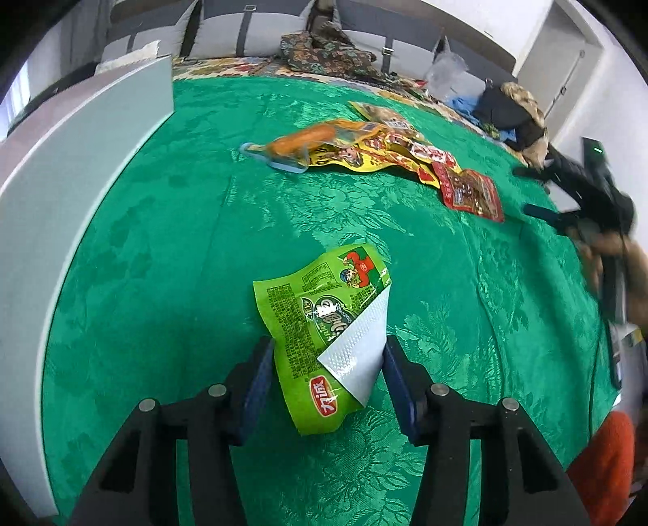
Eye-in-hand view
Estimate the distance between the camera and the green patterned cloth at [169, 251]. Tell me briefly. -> 0.152 metres.
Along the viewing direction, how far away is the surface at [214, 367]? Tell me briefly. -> About 0.123 metres from the camera.
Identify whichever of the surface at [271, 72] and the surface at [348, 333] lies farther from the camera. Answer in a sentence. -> The surface at [271, 72] is the more distant one.
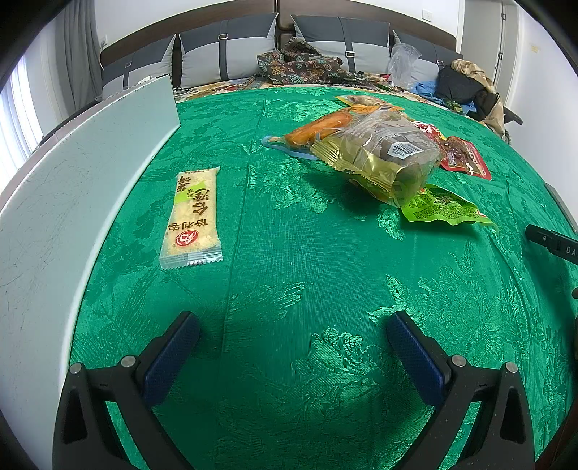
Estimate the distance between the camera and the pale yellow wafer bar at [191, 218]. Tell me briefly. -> 0.145 metres.
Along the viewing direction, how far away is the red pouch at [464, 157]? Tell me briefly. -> About 0.219 metres from the camera.
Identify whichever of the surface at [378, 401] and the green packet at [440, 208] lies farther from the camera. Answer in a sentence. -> The green packet at [440, 208] is the more distant one.
